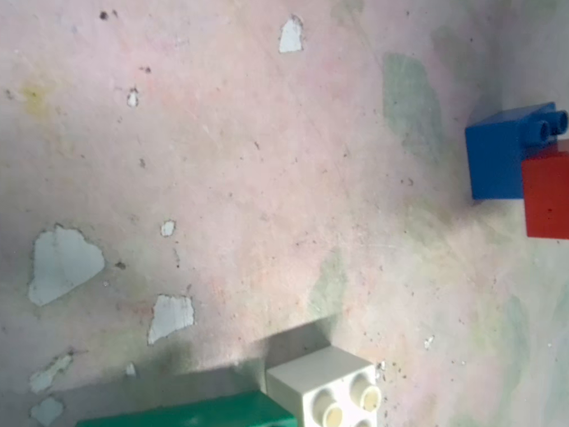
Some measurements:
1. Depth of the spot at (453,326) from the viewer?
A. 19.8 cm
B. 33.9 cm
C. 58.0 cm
A
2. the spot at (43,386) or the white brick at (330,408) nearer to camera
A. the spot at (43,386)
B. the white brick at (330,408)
A
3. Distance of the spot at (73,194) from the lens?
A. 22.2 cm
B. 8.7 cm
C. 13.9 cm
B
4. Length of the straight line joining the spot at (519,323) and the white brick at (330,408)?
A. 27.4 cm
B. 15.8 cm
B
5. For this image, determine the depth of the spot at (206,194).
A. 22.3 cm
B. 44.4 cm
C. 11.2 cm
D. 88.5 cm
C
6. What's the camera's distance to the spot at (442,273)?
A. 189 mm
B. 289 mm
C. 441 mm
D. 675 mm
A
